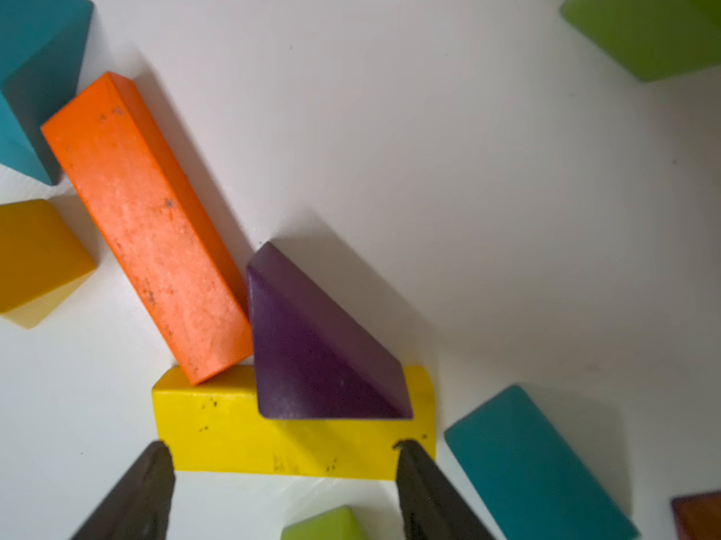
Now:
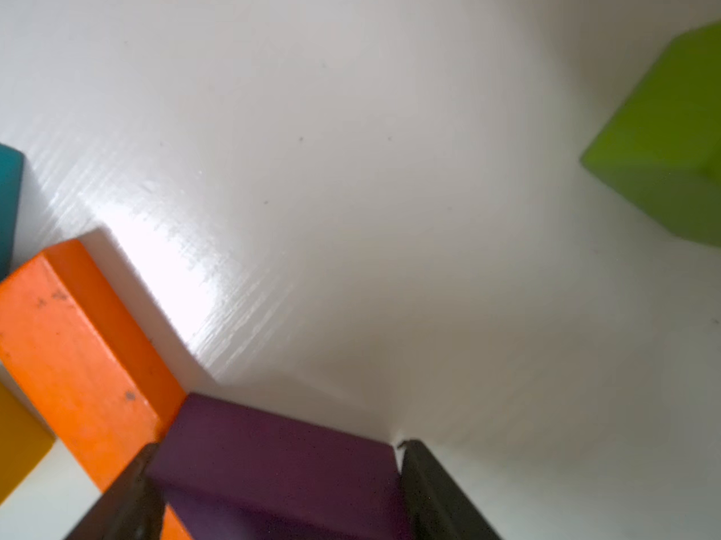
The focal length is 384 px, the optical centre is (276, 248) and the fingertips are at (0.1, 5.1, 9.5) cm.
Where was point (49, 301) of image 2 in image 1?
[109, 116]
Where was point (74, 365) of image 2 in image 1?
[125, 173]
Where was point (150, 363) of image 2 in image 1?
[187, 190]
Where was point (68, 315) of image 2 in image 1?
[124, 128]
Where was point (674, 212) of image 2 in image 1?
[632, 42]
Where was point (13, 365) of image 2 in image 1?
[75, 172]
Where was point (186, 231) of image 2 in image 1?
[221, 86]
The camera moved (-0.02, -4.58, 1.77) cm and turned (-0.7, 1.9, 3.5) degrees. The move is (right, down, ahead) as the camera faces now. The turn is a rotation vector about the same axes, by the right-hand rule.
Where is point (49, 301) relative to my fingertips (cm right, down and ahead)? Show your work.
Same point in image 1: (109, 116)
Lens distortion: small
With the camera's turn undone = (109, 116) rotated by (0.7, -1.9, -3.5) degrees = (85, 120)
Disparity in y = 120 - 301 = -181 px
Pixels from centre = 120 - 248 = -128 px
Depth = (focal length × move down - pixels from centre × move ahead) / disparity = (384 × (-4.58) - (-128) × 1.77) / (-181) = (-1758.72 - (-226.56)) / (-181) = -1532.16 / (-181) = 8.5 cm
Right of the camera = (x - centre x) × depth / focal length = (49 - 276) × 8.5 / 384 = -5.0 cm
Down from the camera = (y - centre y) × depth / focal length = (301 - 248) × 8.5 / 384 = 1.2 cm
From the fingertips = (right, down, depth) - fingertips = (-5.0, 1.2, 8.5) - (0.1, 5.1, 9.5) = (-5.1, -3.9, -1.0) cm
Would closing now pinch that exact spot? no
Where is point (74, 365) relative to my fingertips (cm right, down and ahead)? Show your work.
Same point in image 1: (125, 173)
Lens distortion: small
With the camera's turn undone = (125, 173) rotated by (0.7, -1.9, -3.5) degrees = (105, 177)
Disparity in y = 177 - 365 = -188 px
Pixels from centre = 177 - 248 = -71 px
Depth = (focal length × move down - pixels from centre × move ahead) / disparity = (384 × (-4.58) - (-71) × 1.77) / (-188) = (-1758.72 - (-125.67)) / (-188) = -1633.05 / (-188) = 8.7 cm
Right of the camera = (x - centre x) × depth / focal length = (74 - 276) × 8.7 / 384 = -4.6 cm
Down from the camera = (y - centre y) × depth / focal length = (365 - 248) × 8.7 / 384 = 2.7 cm
From the fingertips = (right, down, depth) - fingertips = (-4.6, 2.7, 8.7) - (0.1, 5.1, 9.5) = (-4.7, -2.4, -0.8) cm
Would closing now pinch that exact spot? no
